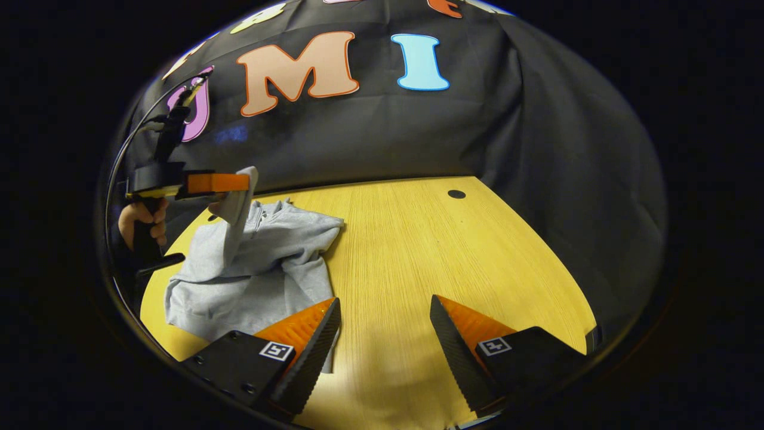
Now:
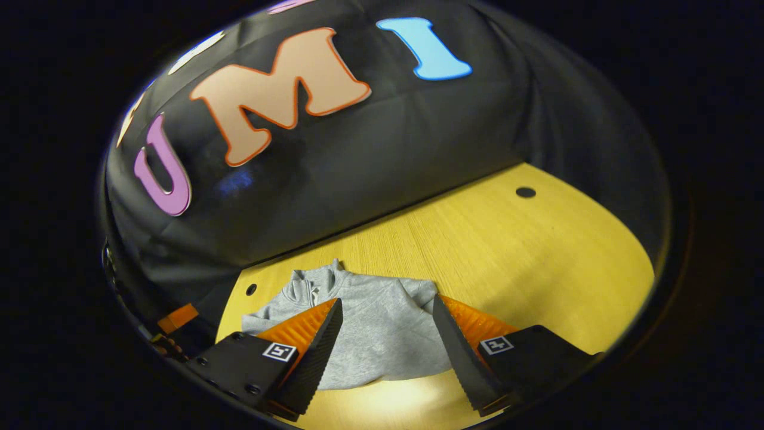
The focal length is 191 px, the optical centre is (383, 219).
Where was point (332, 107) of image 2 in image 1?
[326, 93]
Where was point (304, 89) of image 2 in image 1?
[312, 76]
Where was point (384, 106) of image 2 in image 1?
[365, 100]
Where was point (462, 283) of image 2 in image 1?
[365, 236]
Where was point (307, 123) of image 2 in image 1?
[304, 100]
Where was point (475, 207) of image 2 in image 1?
[407, 192]
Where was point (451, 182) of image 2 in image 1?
[396, 170]
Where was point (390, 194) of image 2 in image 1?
[344, 166]
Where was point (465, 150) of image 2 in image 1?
[414, 148]
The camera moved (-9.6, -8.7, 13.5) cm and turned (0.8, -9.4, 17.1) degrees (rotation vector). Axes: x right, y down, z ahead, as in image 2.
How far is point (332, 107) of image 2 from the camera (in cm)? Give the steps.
In image 1: (326, 93)
Lens distortion: too large to triangulate
Estimated depth: about 33.0 cm
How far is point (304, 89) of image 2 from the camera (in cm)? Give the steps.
In image 1: (312, 76)
Lens distortion: too large to triangulate
Estimated depth: about 28.7 cm
